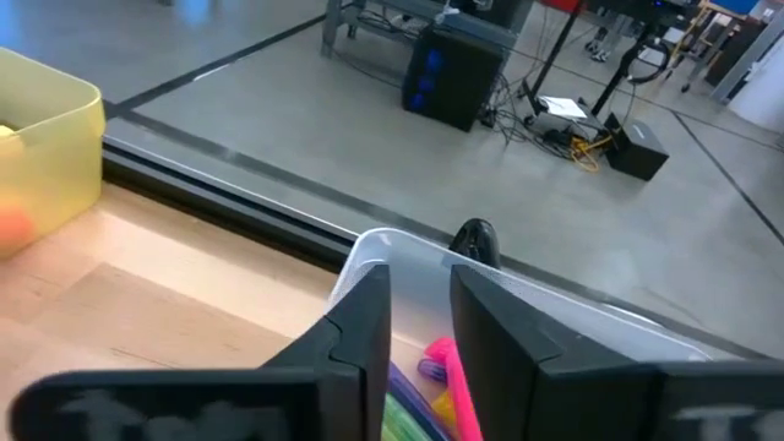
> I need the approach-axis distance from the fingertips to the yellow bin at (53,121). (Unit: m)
0.091 metres
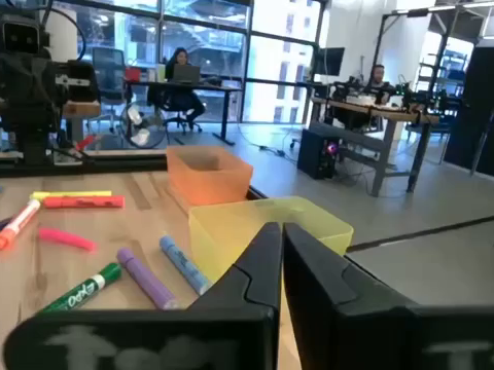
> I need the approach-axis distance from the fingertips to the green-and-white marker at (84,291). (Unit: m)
0.179 metres
